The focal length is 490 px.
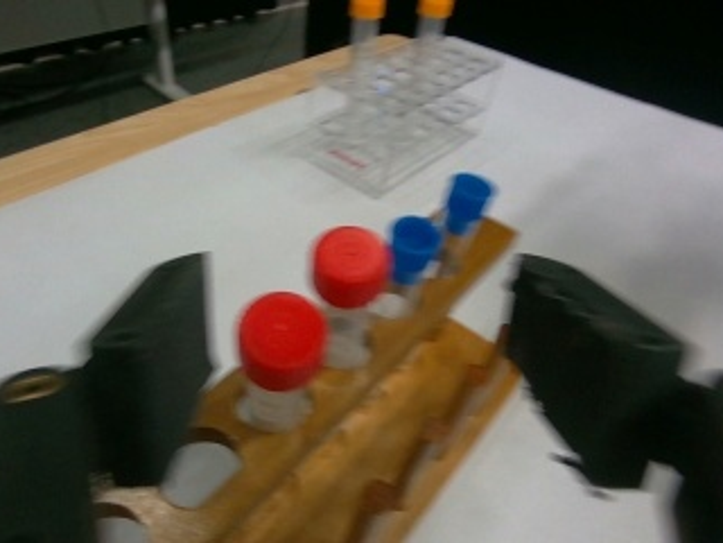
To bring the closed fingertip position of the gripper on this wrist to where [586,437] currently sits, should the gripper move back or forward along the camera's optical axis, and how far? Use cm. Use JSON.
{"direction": "back", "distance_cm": 3.7}

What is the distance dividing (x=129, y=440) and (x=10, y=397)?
0.017 m

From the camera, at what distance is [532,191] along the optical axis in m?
0.417

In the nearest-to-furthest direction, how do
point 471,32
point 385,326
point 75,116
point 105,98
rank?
point 385,326, point 471,32, point 75,116, point 105,98

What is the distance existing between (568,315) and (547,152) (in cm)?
42.6

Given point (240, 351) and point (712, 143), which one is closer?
point (240, 351)

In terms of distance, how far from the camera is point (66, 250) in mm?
296

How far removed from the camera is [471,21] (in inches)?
45.50

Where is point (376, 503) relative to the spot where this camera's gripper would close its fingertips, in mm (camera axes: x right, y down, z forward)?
(6, 59, 27)

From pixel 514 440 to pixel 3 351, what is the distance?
0.863ft

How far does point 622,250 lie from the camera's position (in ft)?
1.222

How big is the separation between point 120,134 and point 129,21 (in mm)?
1497

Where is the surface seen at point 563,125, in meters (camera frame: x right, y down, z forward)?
(0.202, -0.147, 0.513)

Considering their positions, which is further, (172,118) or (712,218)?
(172,118)

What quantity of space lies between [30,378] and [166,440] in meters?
0.021

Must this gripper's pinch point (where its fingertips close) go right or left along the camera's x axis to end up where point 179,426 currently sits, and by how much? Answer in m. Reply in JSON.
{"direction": "left", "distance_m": 0.028}

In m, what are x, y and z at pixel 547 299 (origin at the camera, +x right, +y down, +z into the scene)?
(0.031, 0.005, 0.087)

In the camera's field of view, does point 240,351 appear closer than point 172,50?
Yes

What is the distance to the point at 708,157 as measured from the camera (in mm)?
497

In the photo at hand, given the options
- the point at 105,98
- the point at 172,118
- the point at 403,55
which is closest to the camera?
the point at 403,55

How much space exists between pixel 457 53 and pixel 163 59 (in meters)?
1.603

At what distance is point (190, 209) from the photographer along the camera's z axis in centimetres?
34.2

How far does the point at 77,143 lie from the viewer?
0.420m

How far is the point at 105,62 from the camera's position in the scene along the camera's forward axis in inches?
75.48

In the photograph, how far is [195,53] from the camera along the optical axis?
211.5cm

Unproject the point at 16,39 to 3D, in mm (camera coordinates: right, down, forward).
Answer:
(-1042, -703, 1381)

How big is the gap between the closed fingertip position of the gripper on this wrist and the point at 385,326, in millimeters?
62
